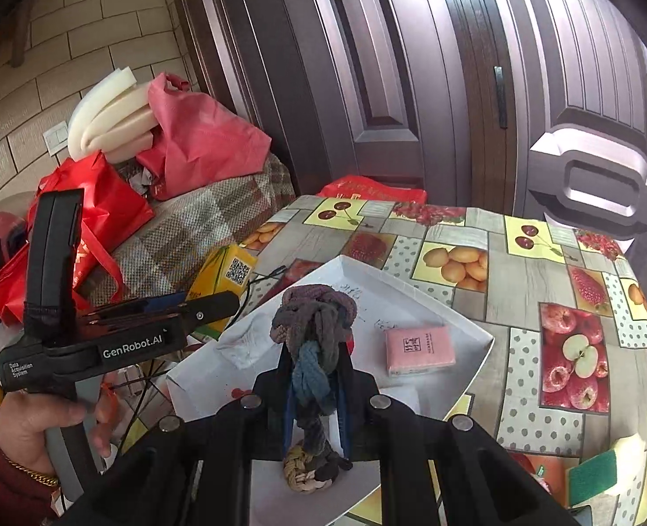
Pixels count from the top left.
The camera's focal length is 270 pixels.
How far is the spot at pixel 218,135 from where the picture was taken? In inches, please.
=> 21.7 inches from the camera.
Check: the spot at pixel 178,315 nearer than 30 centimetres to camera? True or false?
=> true
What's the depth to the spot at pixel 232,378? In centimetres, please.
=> 30.5 centimetres.
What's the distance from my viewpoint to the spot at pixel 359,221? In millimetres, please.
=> The spot at pixel 359,221 sits about 548 millimetres away.
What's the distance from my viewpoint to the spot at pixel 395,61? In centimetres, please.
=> It's roughly 57.9 centimetres from the lens.
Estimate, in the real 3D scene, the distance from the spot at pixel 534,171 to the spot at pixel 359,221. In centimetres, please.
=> The distance is about 53.5 centimetres.
